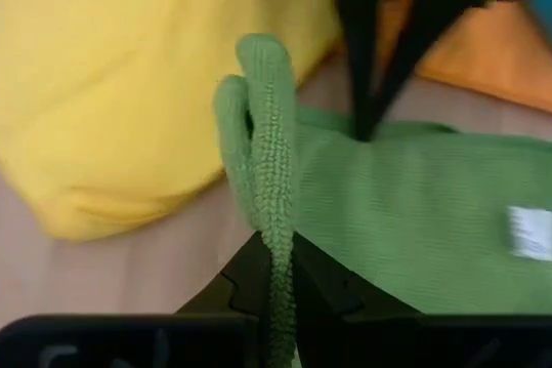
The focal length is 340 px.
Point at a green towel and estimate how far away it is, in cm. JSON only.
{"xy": [401, 200], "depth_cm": 16.0}
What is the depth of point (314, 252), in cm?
8.8
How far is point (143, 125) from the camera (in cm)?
18.3
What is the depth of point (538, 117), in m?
0.169
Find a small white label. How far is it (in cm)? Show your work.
Position in the image: (534, 221)
Opposite edges: (533, 209), (533, 258)
Apparent span = 258 - 209 = 49 px
Physical span ≈ 2.2 cm
Distance = focal length * physical span / apparent span = 340 * 2.2 / 49 = 15.3 cm
